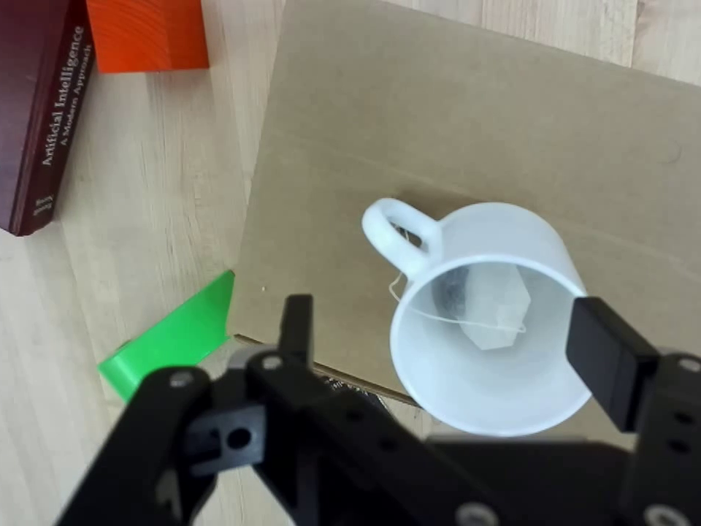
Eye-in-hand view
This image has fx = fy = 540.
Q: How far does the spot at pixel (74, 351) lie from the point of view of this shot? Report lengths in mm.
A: About 487 millimeters
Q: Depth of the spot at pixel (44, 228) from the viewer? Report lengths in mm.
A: About 450 millimeters
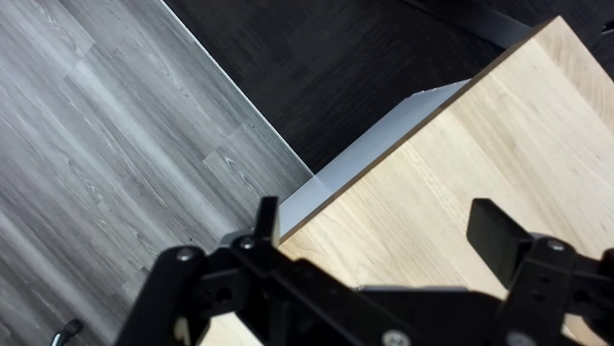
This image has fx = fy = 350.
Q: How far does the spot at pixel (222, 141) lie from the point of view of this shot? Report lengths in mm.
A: About 1217 millimeters
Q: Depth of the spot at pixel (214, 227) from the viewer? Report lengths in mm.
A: About 1276 millimeters
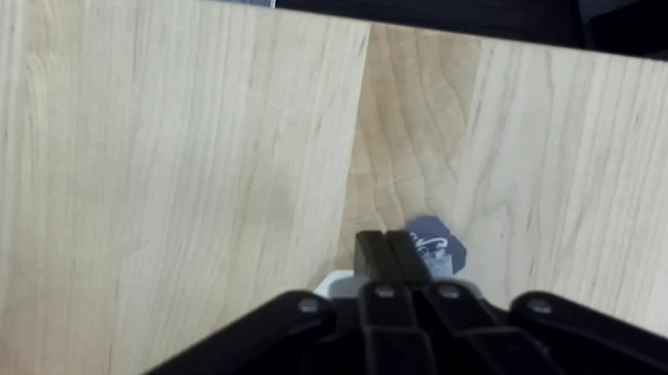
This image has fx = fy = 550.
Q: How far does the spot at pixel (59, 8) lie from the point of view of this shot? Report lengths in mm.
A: About 201 millimeters
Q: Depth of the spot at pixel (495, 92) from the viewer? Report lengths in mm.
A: About 219 millimeters
